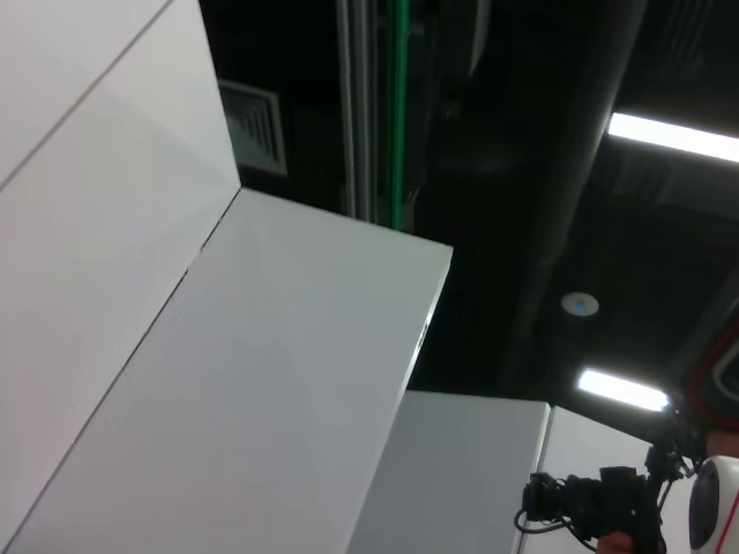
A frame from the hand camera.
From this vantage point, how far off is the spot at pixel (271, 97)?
About 2.831 m.
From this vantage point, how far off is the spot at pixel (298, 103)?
About 2.803 m.
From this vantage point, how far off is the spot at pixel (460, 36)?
About 2.533 m.
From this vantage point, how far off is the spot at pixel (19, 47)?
About 0.670 m.
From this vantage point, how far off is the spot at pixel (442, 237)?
About 3.584 m.
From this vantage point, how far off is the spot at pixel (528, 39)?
About 2.598 m.
